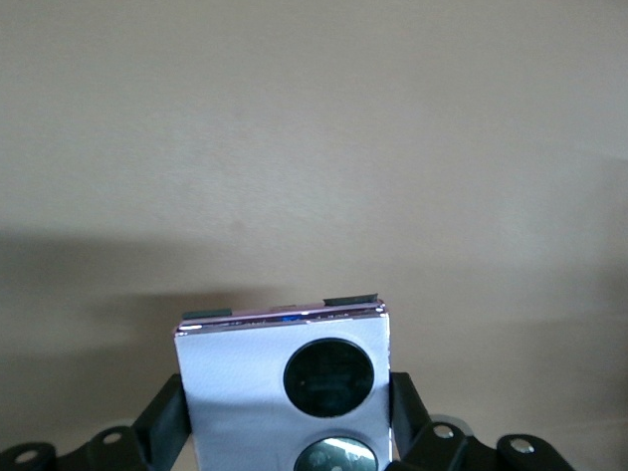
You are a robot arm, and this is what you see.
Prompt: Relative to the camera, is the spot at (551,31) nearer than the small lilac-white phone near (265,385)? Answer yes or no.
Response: No.

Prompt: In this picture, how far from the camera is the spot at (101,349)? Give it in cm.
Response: 20.5cm.

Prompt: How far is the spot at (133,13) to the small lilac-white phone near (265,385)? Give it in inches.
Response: 7.9in.

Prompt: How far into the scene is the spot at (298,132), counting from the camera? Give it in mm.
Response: 237mm.

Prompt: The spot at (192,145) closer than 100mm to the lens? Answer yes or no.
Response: No.

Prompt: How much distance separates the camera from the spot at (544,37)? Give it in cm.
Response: 30.2cm.

